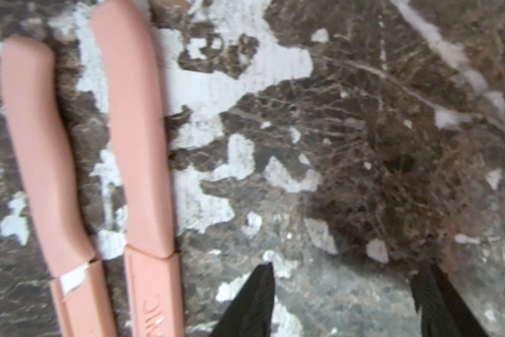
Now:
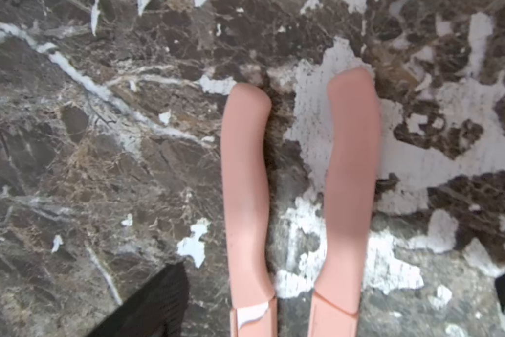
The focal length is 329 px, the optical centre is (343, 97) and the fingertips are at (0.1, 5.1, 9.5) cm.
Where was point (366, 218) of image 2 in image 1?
[161, 157]
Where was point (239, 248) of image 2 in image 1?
[45, 214]
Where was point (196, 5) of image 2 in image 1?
out of view
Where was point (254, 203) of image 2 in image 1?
[53, 165]
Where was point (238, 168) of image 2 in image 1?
[27, 130]
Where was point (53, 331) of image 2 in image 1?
out of view
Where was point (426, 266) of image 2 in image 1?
[233, 195]
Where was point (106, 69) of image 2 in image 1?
out of view
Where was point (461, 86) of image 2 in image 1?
[230, 0]
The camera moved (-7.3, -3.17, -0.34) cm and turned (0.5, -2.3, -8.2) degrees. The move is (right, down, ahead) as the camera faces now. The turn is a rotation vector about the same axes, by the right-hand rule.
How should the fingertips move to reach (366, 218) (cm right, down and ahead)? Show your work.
Same point in image 1: (161, 157)
Lens distortion: small
Corrected for the turn = (161, 157) rotated by (-0.5, 2.3, 8.2) degrees = (171, 134)
Shift in x = 171 - 366 = -195 px
Pixels from centre = 171 - 343 = -172 px
Depth = (focal length * move right - pixels from centre * move ahead) / shift = (329 * (-7.3) - (-172) * (-0.34)) / (-195) = (-2401.7 - 58.48) / (-195) = -2460.18 / (-195) = 12.6 cm
Right of the camera ~ 0.9 cm
Down from the camera ~ 4.3 cm
Offset = (right, down, depth) - fingertips = (0.9, 4.3, 12.6) - (0.1, 5.1, 9.5) = (0.8, -0.8, 3.1) cm
Would closing now pinch that exact spot? no
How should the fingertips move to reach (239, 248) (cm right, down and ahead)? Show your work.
Same point in image 1: (45, 214)
Lens distortion: small
Corrected for the turn = (45, 214) rotated by (-0.5, 2.3, 8.2) degrees = (54, 172)
Shift in x = 54 - 239 = -185 px
Pixels from centre = 54 - 343 = -289 px
Depth = (focal length * move right - pixels from centre * move ahead) / shift = (329 * (-7.3) - (-289) * (-0.34)) / (-185) = (-2401.7 - 98.26) / (-185) = -2499.96 / (-185) = 13.5 cm
Right of the camera ~ -4.3 cm
Down from the camera ~ 5.8 cm
Offset = (right, down, depth) - fingertips = (-4.3, 5.8, 13.5) - (0.1, 5.1, 9.5) = (-4.4, 0.7, 4.0) cm
Would closing now pinch that exact spot? no
